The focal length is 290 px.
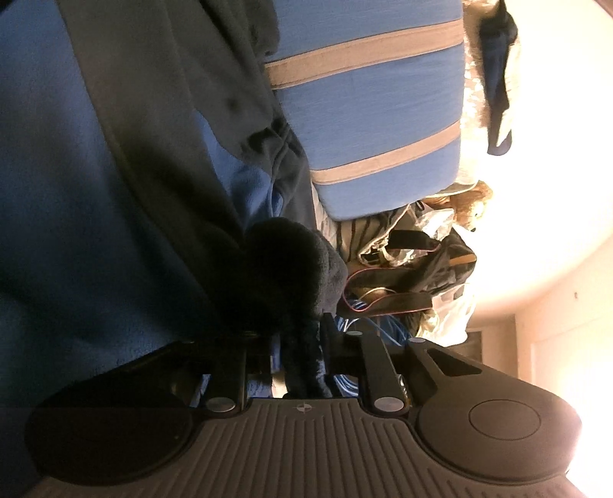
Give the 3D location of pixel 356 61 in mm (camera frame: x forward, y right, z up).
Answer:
(267, 58, 225)

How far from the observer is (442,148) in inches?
16.91

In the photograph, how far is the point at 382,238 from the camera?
0.574 meters

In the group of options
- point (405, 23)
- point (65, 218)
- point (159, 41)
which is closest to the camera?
point (65, 218)

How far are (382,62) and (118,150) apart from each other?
30.4 cm

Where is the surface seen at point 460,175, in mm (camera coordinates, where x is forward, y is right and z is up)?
(630, 399, 208)

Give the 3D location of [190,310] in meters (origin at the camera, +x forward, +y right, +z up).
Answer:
(0.159, -0.070, -0.033)

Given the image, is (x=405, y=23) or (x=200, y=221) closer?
(x=200, y=221)

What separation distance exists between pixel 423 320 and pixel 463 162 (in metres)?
0.406

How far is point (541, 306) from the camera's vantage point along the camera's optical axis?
2.072 meters

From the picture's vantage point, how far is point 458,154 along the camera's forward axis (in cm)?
46.5

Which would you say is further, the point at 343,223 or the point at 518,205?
the point at 518,205

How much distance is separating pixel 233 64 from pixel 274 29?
0.207 feet

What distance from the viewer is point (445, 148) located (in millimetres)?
431

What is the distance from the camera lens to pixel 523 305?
2355mm

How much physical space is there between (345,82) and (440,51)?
0.143 m

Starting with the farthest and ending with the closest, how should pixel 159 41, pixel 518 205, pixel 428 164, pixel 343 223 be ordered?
pixel 518 205
pixel 343 223
pixel 428 164
pixel 159 41

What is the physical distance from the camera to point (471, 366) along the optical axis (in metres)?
0.071

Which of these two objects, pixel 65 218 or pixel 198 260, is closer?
pixel 65 218

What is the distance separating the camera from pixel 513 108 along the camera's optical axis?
40.1 cm

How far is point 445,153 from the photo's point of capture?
44.4 cm

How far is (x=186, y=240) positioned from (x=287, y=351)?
0.297 feet

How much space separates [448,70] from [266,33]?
25.6cm
